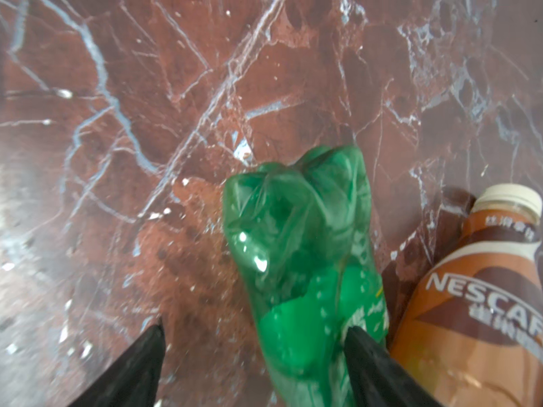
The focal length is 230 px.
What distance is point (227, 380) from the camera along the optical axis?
117mm

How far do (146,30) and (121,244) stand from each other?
92 millimetres

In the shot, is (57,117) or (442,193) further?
(442,193)

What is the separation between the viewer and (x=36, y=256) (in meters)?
0.084

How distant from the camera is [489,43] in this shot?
0.661 ft

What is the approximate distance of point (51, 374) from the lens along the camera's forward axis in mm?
86

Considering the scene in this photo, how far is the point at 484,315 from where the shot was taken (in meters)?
0.123

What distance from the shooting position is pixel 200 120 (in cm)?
11.0

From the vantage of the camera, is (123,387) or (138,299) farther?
(138,299)

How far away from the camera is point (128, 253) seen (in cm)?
9.8

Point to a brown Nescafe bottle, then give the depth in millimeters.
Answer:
(473, 316), 124 millimeters

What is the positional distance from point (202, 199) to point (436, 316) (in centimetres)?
13.8

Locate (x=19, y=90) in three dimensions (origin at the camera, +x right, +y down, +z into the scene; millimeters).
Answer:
(-99, -42, 82)

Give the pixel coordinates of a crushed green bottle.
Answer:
[304, 264]

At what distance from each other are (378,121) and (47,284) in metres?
0.193

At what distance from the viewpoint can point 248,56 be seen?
120 millimetres

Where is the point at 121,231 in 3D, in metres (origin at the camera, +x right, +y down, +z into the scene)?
(-0.067, 0.012, 0.097)

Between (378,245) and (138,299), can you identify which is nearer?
(138,299)
